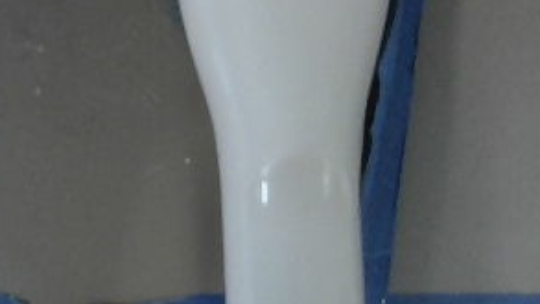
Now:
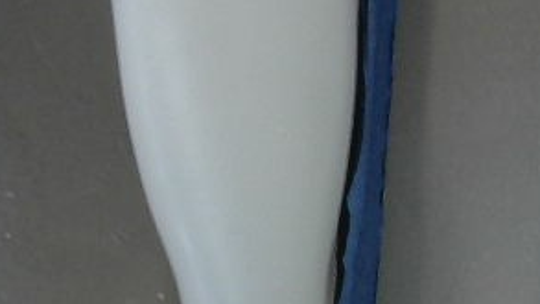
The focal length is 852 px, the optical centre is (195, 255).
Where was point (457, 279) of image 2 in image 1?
[483, 155]
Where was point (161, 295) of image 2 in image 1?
[187, 160]
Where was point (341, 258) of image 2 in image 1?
[369, 129]
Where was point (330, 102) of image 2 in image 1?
out of view
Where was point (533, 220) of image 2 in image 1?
out of view
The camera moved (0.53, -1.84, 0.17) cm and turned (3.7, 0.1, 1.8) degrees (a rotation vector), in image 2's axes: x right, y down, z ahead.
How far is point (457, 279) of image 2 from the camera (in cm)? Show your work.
Match in image 1: (483, 155)
Lens distortion: small
Corrected for the turn = (483, 155) rotated by (-3.7, -0.1, -1.8) degrees = (477, 202)
Shift in y = 202 - 279 = -77 px
Pixels from centre = 202 - 255 = -53 px
Depth = (focal length × move down - pixels from centre × move ahead) / shift = (852 × (-1.84) - (-53) × 0.17) / (-77) = (-1567.68 - (-9.01)) / (-77) = -1558.67 / (-77) = 20.2 cm
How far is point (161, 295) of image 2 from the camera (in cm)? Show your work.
Match in image 1: (187, 160)
Lens distortion: small
Corrected for the turn = (187, 160) rotated by (-3.7, -0.1, -1.8) degrees = (183, 216)
Shift in y = 216 - 295 = -79 px
Pixels from centre = 216 - 255 = -39 px
Depth = (focal length × move down - pixels from centre × move ahead) / shift = (852 × (-1.84) - (-39) × 0.17) / (-79) = (-1567.68 - (-6.63)) / (-79) = -1561.05 / (-79) = 19.8 cm
